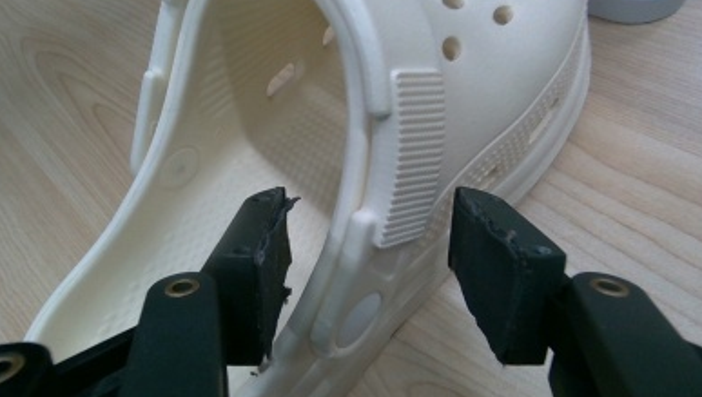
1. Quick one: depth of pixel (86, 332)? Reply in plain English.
In this image, the depth of pixel (86, 332) is roughly 15.4 centimeters.
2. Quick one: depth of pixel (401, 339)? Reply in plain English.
In this image, the depth of pixel (401, 339) is roughly 14.2 centimeters.
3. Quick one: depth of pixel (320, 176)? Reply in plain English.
In this image, the depth of pixel (320, 176) is roughly 17.7 centimeters.
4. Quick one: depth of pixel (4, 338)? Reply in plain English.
In this image, the depth of pixel (4, 338) is roughly 17.7 centimeters.
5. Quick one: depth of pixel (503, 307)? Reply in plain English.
In this image, the depth of pixel (503, 307) is roughly 7.5 centimeters.
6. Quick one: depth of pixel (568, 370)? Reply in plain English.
In this image, the depth of pixel (568, 370) is roughly 6.6 centimeters.
